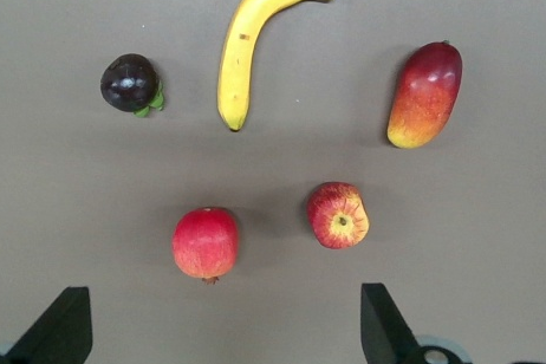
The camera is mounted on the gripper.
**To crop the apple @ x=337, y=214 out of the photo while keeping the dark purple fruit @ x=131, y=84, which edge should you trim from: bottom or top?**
bottom

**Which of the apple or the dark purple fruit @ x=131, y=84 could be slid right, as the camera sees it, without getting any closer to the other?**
the apple

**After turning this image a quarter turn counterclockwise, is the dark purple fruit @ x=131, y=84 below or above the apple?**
below

